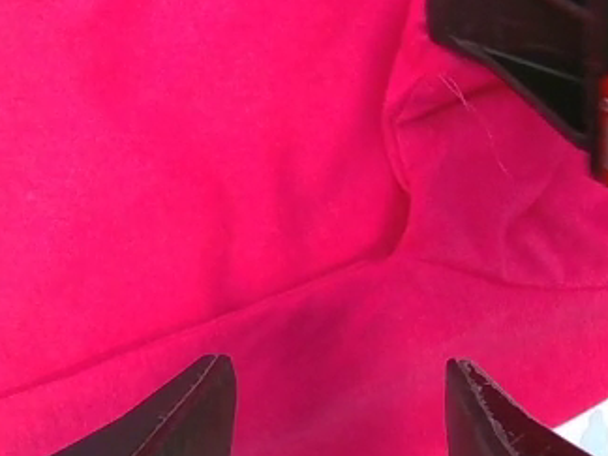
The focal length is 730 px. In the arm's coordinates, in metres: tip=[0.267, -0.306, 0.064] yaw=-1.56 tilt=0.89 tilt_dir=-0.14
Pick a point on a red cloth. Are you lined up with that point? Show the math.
Red cloth: at (117, 117)
Spot straight below the gripper: (309, 350)
Error right in the image: about -0.050 m
Error up in the image: about 0.061 m
Image right, in the arm's axes = (cos(yaw), sin(yaw)) = (cos(-1.56), sin(-1.56)) = (0.011, -1.000)
Image up, in the arm's axes = (-sin(yaw), cos(yaw)) = (1.000, 0.011)
Move = error right * image right + error up * image up = -0.050 * (0.011, -1.000) + 0.061 * (1.000, 0.011) = (0.060, 0.051) m
New position = tip + move = (0.267, -0.306) + (0.060, 0.051) = (0.327, -0.255) m
Length of the move = sqrt(0.060^2 + 0.051^2) = 0.079 m
Lined up (within 0.02 m)? 0.079 >= 0.02, so no
